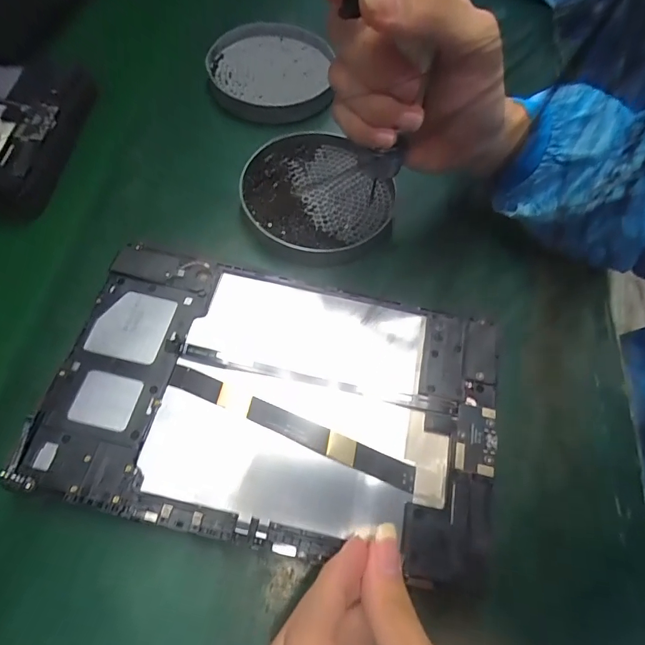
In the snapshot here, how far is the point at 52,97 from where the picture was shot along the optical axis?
1.146ft

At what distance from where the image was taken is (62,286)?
29.7 cm

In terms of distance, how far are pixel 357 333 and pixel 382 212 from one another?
112 mm

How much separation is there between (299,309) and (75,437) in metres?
0.14

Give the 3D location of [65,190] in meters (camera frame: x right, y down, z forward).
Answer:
(-0.201, -0.103, 0.331)

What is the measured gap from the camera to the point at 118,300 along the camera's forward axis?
259 mm

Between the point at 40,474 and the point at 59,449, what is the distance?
14 mm

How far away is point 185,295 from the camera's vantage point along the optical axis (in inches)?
10.32

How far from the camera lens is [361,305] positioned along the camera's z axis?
26.9 cm

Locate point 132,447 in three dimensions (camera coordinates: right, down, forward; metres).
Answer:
(-0.099, 0.065, 0.221)

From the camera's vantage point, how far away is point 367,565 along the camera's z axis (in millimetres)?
184

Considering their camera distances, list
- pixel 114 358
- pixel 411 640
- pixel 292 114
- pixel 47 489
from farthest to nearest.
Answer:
pixel 292 114 > pixel 114 358 > pixel 47 489 > pixel 411 640

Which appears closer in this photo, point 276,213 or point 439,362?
point 439,362

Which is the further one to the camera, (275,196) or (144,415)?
(275,196)

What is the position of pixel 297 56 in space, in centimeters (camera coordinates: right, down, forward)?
(-2.4, -25.5, 40.6)

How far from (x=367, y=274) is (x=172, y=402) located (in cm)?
15.7

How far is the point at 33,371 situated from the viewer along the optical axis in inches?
10.43

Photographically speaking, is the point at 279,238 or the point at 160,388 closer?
the point at 160,388

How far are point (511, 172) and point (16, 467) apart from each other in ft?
1.09

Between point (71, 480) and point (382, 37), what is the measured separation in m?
0.25

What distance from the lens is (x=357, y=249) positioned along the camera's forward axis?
0.29 m

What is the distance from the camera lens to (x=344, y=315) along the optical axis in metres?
0.27

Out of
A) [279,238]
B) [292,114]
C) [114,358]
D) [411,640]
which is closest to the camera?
[411,640]
